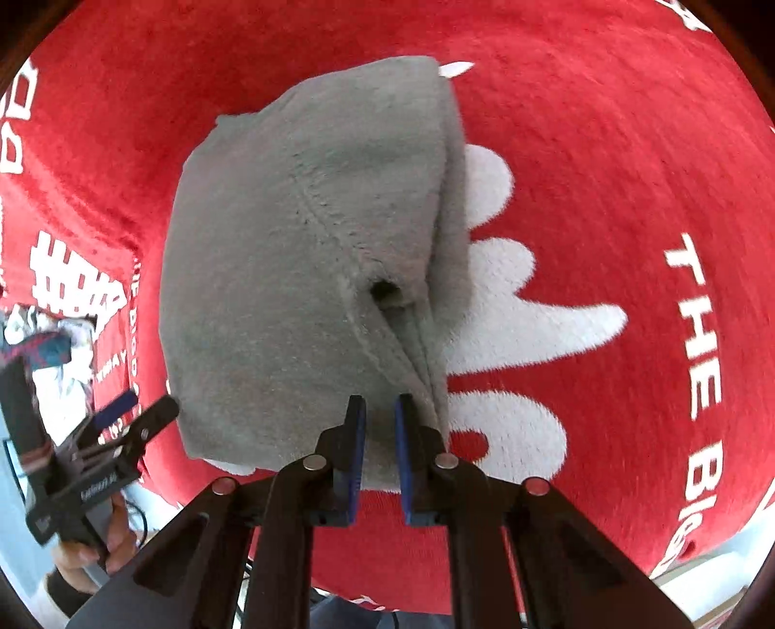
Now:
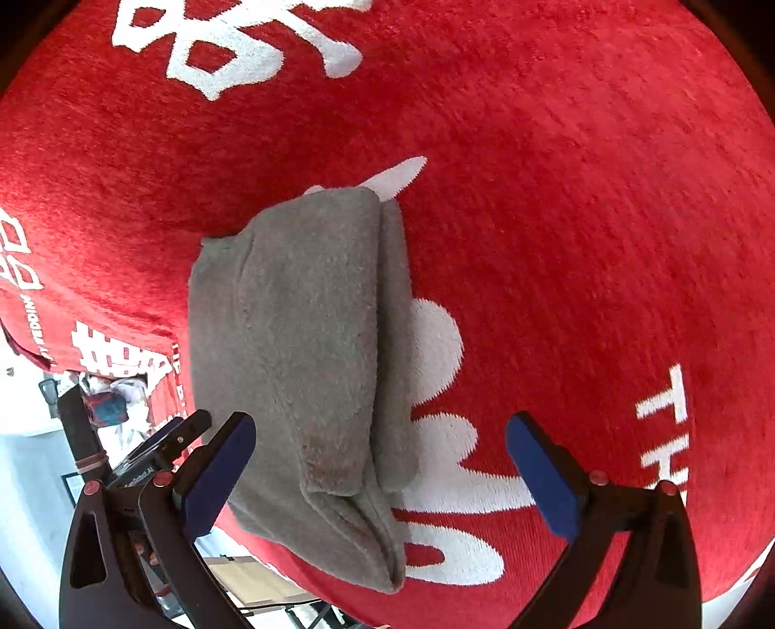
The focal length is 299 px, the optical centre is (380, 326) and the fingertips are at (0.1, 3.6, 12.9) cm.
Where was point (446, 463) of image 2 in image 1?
[499, 296]
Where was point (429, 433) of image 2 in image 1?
[480, 262]
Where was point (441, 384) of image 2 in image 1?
[491, 210]
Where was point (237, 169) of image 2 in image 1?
[292, 45]
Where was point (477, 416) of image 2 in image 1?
[533, 241]
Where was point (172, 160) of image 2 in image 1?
[237, 17]
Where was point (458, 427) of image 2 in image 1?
[513, 253]
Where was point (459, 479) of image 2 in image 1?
[514, 316]
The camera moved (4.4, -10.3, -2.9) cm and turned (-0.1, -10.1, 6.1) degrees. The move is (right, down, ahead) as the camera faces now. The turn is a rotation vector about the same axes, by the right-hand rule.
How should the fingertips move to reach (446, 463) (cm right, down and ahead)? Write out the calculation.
Match in image 1: (499, 296)
Lens distortion: too large to triangulate
Depth by eye ≈ 15.8 cm
Right of the camera ≈ 3.8 cm
Down from the camera ≈ 7.9 cm
From the fingertips = (right, down, depth) − fingertips = (3.8, 7.9, 15.8) − (0.1, 3.6, 12.9) = (3.7, 4.3, 2.9) cm
Between the fingers? no
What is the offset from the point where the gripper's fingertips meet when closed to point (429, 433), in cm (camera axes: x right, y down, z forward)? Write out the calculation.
Match in image 1: (480, 262)
Lens distortion: small
With the camera's turn undone = (480, 262) rotated by (0.1, 10.1, -6.1) degrees = (535, 242)
Disparity in y = 242 − 433 = -191 px
Pixels from centre = 242 − 326 = -84 px
Depth = (focal length × move down − pixels from centre × move ahead) / disparity = (299 × (-10.3) − (-84) × (-2.9)) / (-191) = (-3079.7 − 243.6) / (-191) = -3323.3 / (-191) = 17.4 cm
Right of the camera ≈ 3.0 cm
Down from the camera ≈ 6.6 cm
From the fingertips = (right, down, depth) − fingertips = (3.0, 6.6, 17.4) − (0.1, 3.6, 12.9) = (2.9, 3.0, 4.5) cm
Between the fingers? no
